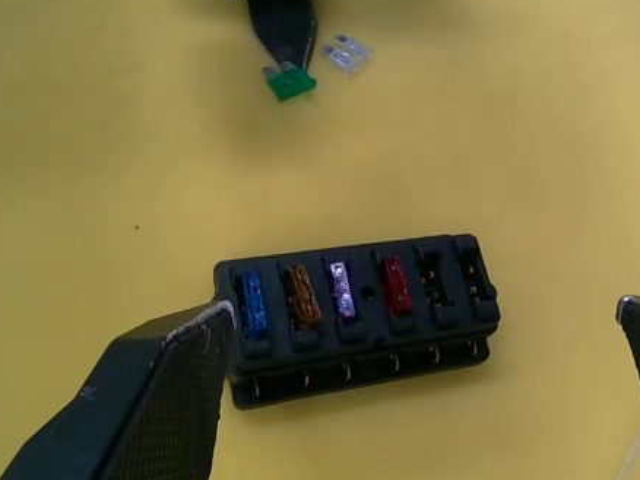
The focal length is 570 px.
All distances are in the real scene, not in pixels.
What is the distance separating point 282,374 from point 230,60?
14.2cm

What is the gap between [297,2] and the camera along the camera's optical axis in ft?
0.84

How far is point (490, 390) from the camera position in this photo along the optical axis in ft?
0.68

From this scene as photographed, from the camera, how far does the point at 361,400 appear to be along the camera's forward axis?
201 mm

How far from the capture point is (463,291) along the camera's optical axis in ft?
0.63

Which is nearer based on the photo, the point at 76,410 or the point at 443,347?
the point at 76,410

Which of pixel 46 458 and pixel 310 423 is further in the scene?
pixel 310 423

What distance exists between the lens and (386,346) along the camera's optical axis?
180 millimetres

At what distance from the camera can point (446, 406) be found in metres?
0.20

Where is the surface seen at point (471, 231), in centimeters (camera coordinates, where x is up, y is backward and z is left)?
(0.4, -23.4, -6.3)

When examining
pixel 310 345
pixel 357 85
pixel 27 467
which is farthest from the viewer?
pixel 357 85

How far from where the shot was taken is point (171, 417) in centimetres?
7.3

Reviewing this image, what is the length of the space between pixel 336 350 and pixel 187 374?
102 millimetres

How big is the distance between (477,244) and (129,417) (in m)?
0.15

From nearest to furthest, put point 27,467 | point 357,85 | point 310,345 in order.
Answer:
point 27,467
point 310,345
point 357,85

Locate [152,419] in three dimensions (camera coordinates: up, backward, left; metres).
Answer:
(-0.021, -0.068, 0.019)

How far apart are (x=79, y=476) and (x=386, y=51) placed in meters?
0.24

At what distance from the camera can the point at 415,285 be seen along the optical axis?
0.19 meters

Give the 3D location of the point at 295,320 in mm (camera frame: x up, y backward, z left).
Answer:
(-25, -180, 7)

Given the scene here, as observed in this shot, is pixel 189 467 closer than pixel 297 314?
Yes

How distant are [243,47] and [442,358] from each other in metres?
0.16

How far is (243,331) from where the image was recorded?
0.582 feet

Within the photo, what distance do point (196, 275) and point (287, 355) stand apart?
5.7 centimetres
